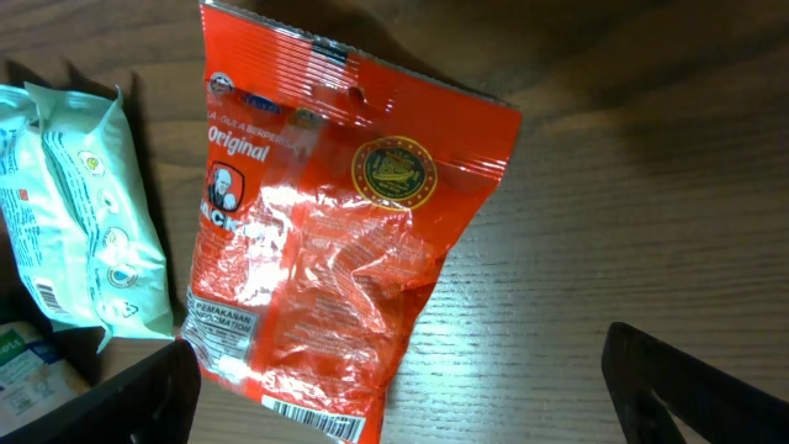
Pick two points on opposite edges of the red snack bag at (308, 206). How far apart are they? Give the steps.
Actual size ≈ 14.0 cm
Edge pixels: (240, 392), (365, 54)
Apparent size = √((365 - 240)² + (392 - 54)²) = 360 px
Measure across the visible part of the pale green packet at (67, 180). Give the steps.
Actual size ≈ 12.4 cm
Edge pixels: (43, 88), (110, 338)
Apparent size = √((110 - 43)² + (338 - 88)²) = 259 px
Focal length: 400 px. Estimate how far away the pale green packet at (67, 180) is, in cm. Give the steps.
Distance = focal length × actual size / apparent size = 400 × 12.4 / 259 = 19.2 cm
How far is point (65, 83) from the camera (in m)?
0.188
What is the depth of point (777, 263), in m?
0.135
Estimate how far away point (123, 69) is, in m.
0.178
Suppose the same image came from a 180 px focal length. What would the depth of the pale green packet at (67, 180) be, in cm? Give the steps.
Distance = focal length × actual size / apparent size = 180 × 12.4 / 259 = 8.6 cm
